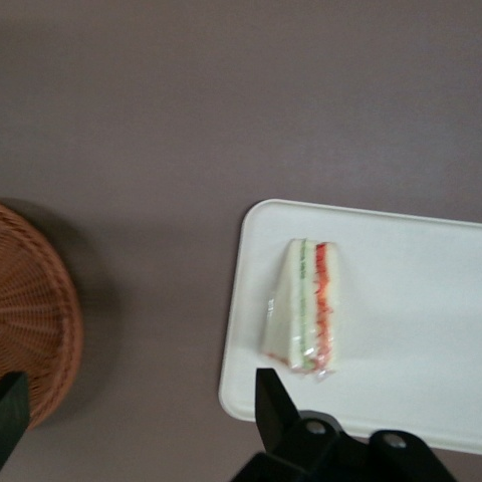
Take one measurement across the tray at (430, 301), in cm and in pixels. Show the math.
True size: about 26.6 cm
Edge pixels: (362, 436), (389, 214)
Size in pixels = sqrt((389 - 362)^2 + (436 - 214)^2) = 224 px
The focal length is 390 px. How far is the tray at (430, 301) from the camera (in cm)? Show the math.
Distance = focal length * true size / size in pixels = 390 * 26.6 / 224 = 46.3 cm
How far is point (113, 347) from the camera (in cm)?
47.6
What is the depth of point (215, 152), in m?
0.432
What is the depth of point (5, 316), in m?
0.469
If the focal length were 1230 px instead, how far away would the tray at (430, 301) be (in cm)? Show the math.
Distance = focal length * true size / size in pixels = 1230 * 26.6 / 224 = 146.1 cm
